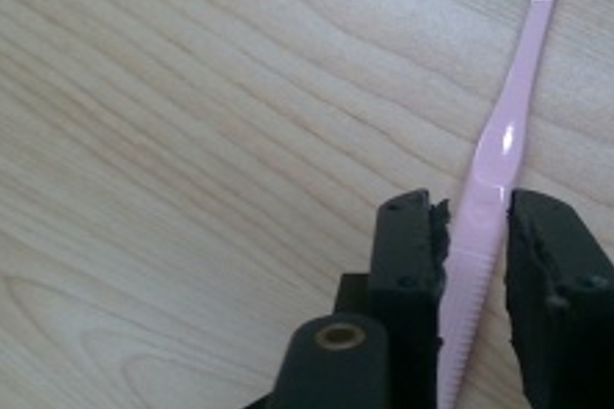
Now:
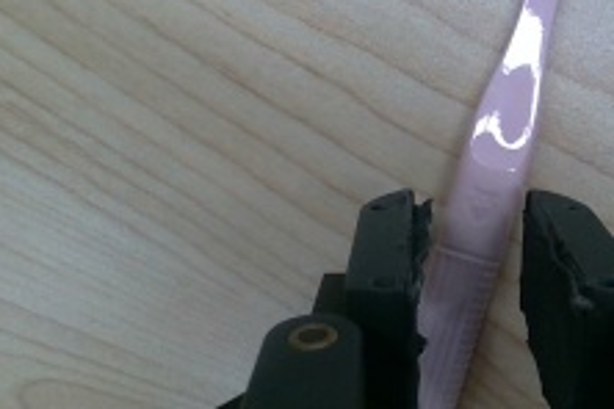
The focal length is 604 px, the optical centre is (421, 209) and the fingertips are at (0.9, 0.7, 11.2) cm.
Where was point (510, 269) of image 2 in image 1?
[500, 267]
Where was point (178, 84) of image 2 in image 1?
[261, 129]
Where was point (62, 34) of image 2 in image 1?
[182, 96]
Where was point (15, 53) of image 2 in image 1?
[149, 110]
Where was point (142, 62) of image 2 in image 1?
[236, 114]
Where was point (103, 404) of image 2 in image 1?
[185, 378]
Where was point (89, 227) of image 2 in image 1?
[188, 235]
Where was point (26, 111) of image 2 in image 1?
[152, 150]
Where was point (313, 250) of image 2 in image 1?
[354, 252]
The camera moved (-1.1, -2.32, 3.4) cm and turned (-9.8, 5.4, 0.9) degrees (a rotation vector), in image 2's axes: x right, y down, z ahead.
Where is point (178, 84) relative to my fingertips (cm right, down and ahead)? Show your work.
Same point in image 1: (261, 129)
Lens distortion: small
With the camera's turn undone = (261, 129) rotated by (9.8, -5.4, -0.9) degrees = (188, 19)
Disparity in y = 19 - 84 = -65 px
Pixels from centre = 19 - 209 = -190 px
Depth = (focal length * move down - pixels from centre * move ahead) / disparity = (604 * (-2.32) - (-190) * 3.4) / (-65) = (-1401.28 - (-646)) / (-65) = -755.28 / (-65) = 11.6 cm
Right of the camera = (x - centre x) * depth / focal length = (178 - 421) * 11.6 / 604 = -4.7 cm
Down from the camera = (y - centre y) * depth / focal length = (84 - 209) * 11.6 / 604 = -2.4 cm
Offset = (right, down, depth) - fingertips = (-4.7, -2.4, 11.6) - (0.9, 0.7, 11.2) = (-5.6, -3.1, 0.4) cm
Would closing now pinch that exact spot? no
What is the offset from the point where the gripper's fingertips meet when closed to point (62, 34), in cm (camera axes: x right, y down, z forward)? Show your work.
Same point in image 1: (182, 96)
Lens distortion: small
With the camera's turn undone = (182, 96) rotated by (9.8, -5.4, -0.9) degrees = (96, -19)
Disparity in y = -19 - 34 = -53 px
Pixels from centre = -19 - 209 = -228 px
Depth = (focal length * move down - pixels from centre * move ahead) / disparity = (604 * (-2.32) - (-228) * 3.4) / (-53) = (-1401.28 - (-775.2)) / (-53) = -626.08 / (-53) = 11.8 cm
Right of the camera = (x - centre x) * depth / focal length = (62 - 421) * 11.8 / 604 = -7.0 cm
Down from the camera = (y - centre y) * depth / focal length = (34 - 209) * 11.8 / 604 = -3.4 cm
Offset = (right, down, depth) - fingertips = (-7.0, -3.4, 11.8) - (0.9, 0.7, 11.2) = (-7.9, -4.1, 0.6) cm
Would closing now pinch that exact spot? no
